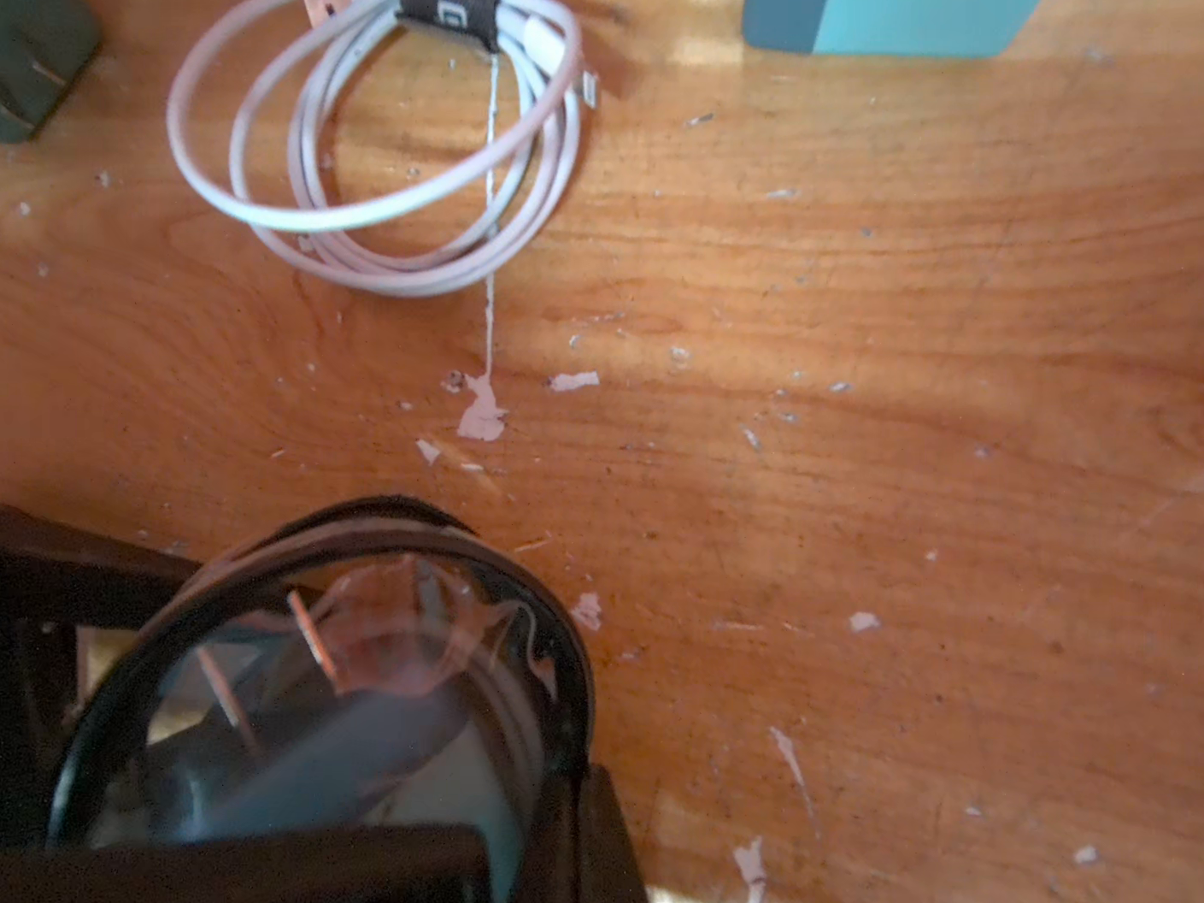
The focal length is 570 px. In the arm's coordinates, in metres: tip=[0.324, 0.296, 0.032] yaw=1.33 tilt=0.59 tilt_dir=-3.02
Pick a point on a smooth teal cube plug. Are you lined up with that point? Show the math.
Smooth teal cube plug: pixel (906, 13)
Spot straight below the gripper: (603, 757)
Error right in the picture ~ 0.055 m
Error up in the picture ~ 0.124 m
Picture right, in the arm's axes = (cos(yaw), sin(yaw)) = (cos(1.33), sin(1.33)) = (0.238, 0.971)
Picture up, in the arm's axes = (-sin(yaw), cos(yaw)) = (-0.971, 0.238)
Move = error right * picture right + error up * picture up = 0.055 * (0.238, 0.971) + 0.124 * (-0.971, 0.238) = (-0.107, 0.083) m
New position = tip + move = (0.324, 0.296) + (-0.107, 0.083) = (0.217, 0.379) m
Distance to move = sqrt((-0.107)**2 + 0.083**2) = 0.135 m
Lined up (within 0.02 m)? 0.135 >= 0.02, so no
